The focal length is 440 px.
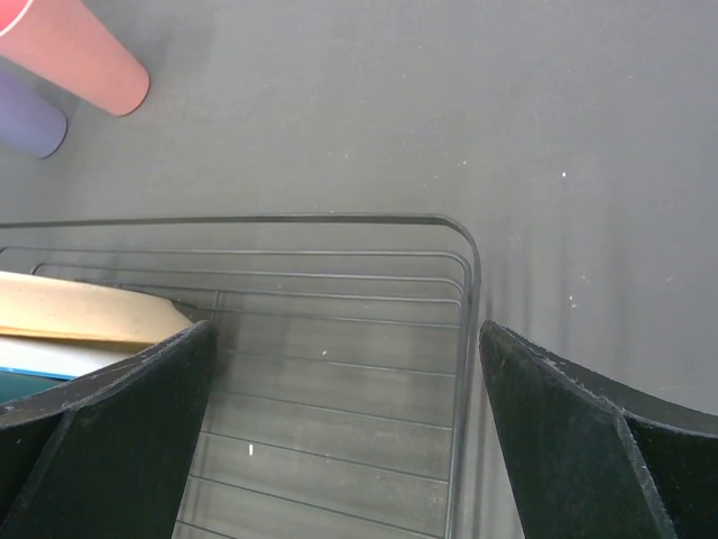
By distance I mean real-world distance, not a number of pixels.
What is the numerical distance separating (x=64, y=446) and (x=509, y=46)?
14.38 inches

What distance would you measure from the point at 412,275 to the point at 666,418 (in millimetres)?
240

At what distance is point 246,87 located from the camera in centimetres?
41.7

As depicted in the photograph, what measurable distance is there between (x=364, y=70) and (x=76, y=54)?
0.259m

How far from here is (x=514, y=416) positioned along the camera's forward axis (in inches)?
4.64

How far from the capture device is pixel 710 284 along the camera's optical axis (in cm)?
24.7

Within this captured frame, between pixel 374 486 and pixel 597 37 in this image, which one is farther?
pixel 597 37

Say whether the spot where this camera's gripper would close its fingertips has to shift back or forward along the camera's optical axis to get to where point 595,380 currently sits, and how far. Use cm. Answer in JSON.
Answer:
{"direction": "back", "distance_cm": 5.4}

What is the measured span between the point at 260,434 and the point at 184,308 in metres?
0.129

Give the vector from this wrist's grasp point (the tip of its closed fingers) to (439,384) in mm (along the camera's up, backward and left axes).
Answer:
(-52, -137, -56)

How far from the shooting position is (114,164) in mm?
456

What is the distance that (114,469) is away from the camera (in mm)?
85

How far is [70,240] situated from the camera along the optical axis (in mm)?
451

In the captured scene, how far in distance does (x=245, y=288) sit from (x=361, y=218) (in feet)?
0.365

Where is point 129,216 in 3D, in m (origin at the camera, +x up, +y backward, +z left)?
(0.056, -0.429, 0.225)

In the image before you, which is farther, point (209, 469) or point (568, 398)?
point (209, 469)

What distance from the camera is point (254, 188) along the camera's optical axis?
0.382 metres

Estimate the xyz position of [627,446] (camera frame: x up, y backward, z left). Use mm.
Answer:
(-28, -70, -43)

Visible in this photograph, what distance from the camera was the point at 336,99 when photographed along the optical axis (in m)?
0.375

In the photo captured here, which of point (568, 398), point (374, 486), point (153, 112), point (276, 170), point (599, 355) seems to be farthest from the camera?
point (153, 112)

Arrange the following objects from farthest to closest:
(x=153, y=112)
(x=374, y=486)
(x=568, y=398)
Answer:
(x=153, y=112), (x=374, y=486), (x=568, y=398)

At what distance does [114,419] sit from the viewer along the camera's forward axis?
3.34 inches

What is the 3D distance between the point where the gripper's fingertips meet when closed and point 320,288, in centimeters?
18.7

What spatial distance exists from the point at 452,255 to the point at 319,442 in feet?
0.522

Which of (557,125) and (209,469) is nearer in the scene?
(557,125)

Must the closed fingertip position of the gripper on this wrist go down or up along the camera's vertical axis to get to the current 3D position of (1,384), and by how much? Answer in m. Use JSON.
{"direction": "down", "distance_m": 0.026}

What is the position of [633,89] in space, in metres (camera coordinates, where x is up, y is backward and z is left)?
(0.123, -0.290, -0.183)
